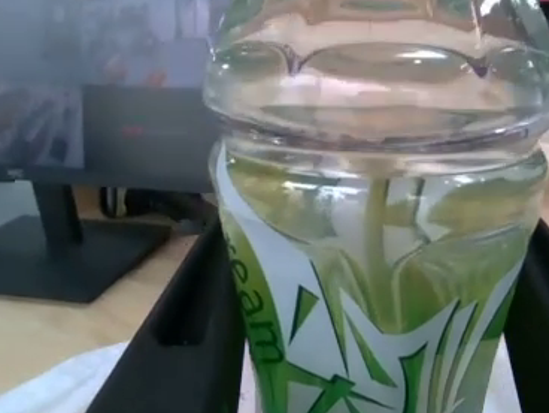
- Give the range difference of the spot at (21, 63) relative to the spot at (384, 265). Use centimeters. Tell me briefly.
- 45.6 centimetres farther.
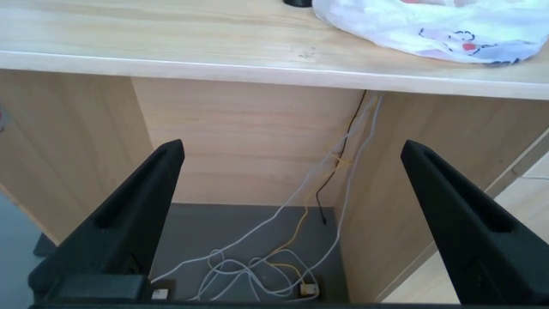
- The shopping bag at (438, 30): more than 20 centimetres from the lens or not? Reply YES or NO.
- YES
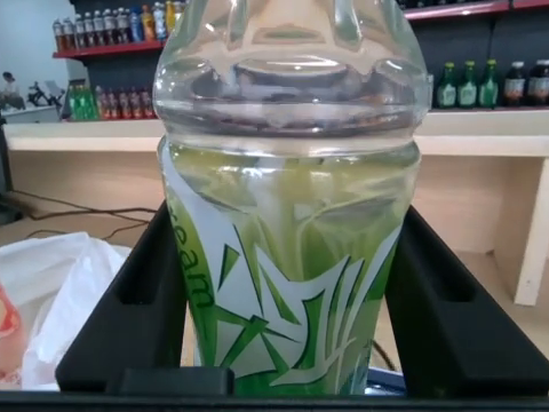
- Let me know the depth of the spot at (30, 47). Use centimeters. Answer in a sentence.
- It's 288.5 centimetres away.
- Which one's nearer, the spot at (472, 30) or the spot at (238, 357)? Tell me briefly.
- The spot at (238, 357).
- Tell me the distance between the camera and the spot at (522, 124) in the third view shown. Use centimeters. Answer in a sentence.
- The depth is 36.7 centimetres.
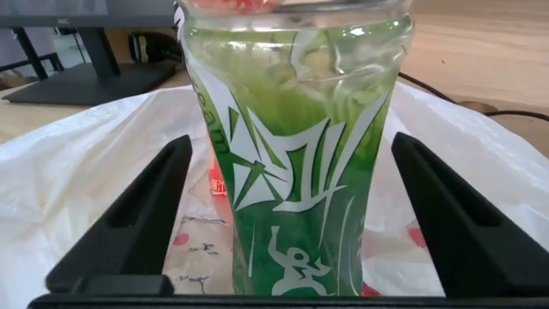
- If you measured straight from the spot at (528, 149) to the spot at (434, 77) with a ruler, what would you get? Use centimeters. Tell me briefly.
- About 25.3 centimetres.
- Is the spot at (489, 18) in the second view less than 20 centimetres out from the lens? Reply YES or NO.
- NO
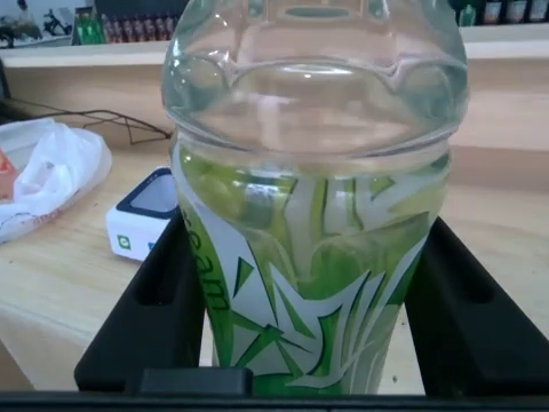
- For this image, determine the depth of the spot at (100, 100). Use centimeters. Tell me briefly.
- 85.7 centimetres, roughly.
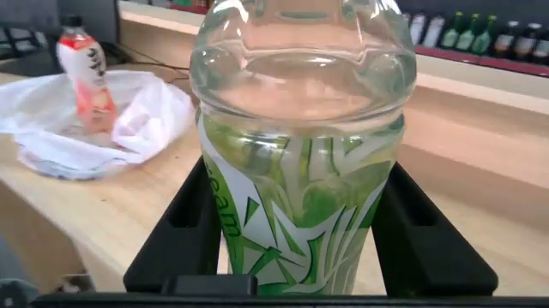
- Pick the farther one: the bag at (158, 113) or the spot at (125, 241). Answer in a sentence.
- The bag at (158, 113) is the farther one.
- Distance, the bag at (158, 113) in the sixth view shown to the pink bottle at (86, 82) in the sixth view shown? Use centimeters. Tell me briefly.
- approx 13.6 centimetres
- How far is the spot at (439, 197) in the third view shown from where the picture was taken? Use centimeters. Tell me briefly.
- About 46.9 centimetres.
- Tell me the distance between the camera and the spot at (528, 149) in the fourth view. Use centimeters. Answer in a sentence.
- The depth is 16.0 centimetres.
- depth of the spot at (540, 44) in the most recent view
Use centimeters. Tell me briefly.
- Roughly 134.7 centimetres.
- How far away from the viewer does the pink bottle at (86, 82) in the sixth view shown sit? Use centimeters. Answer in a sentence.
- It's roughly 49.4 centimetres from the lens.
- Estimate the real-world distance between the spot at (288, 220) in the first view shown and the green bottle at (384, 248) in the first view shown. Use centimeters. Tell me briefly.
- Close to 1.6 centimetres.
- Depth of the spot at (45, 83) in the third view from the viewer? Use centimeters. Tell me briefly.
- Somewhere near 298.7 centimetres.
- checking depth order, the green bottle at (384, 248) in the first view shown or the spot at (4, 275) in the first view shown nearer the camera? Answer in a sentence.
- The green bottle at (384, 248) in the first view shown sits closer.
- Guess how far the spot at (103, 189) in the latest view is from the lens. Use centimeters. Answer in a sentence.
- The camera is 42.7 centimetres from the spot at (103, 189) in the latest view.
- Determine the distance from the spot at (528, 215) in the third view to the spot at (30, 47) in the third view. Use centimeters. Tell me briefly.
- Around 359.6 centimetres, point to point.
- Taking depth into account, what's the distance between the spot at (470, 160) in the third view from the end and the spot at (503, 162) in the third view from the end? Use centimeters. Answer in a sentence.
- The distance is about 1.6 centimetres.
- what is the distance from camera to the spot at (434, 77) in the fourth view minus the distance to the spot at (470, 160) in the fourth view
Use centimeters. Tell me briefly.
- Around 21.9 centimetres deeper.
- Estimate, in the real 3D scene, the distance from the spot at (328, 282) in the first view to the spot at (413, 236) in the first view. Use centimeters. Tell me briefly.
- Roughly 1.6 centimetres in a straight line.
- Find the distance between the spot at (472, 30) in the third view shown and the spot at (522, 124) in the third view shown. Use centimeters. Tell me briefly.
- Around 153.7 centimetres, point to point.
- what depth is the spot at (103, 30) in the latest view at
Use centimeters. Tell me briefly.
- 73.4 centimetres.
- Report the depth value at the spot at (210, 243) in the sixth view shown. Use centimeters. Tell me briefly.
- Estimated at 8.3 centimetres.
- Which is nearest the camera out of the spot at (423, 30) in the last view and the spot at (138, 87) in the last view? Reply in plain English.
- The spot at (138, 87) in the last view, by the look of it.
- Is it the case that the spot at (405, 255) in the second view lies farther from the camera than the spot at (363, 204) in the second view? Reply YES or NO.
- NO
